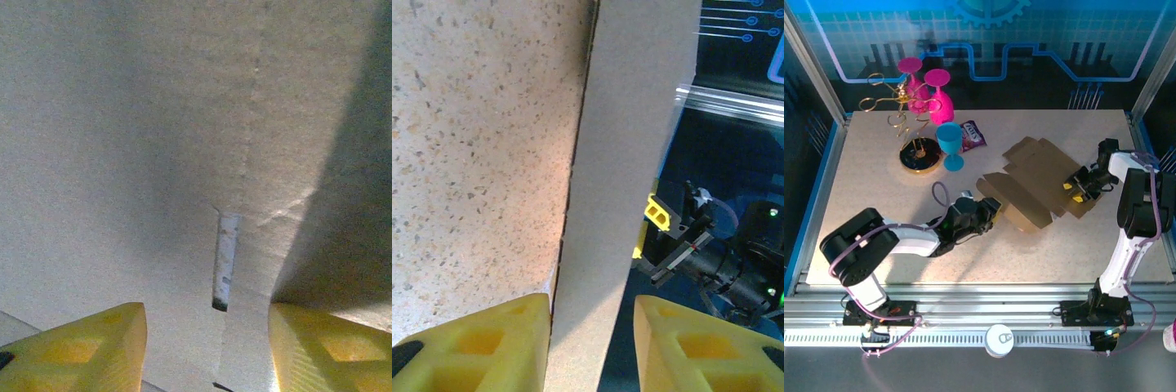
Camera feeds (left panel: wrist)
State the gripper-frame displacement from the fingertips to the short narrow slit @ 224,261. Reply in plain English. I can touch the short narrow slit @ 224,261 with my fingertips by moving 0.5 centimeters right, 1.5 centimeters up and 0.6 centimeters forward.
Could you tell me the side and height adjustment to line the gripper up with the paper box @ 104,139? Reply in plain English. Relative to where the gripper currently aims, the paper box @ 104,139 lies 2.8 centimeters left and 4.9 centimeters up.
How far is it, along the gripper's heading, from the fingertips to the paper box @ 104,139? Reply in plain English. Counting only the direction the gripper points, the paper box @ 104,139 is ahead of the jaw tips by 1.6 centimeters.
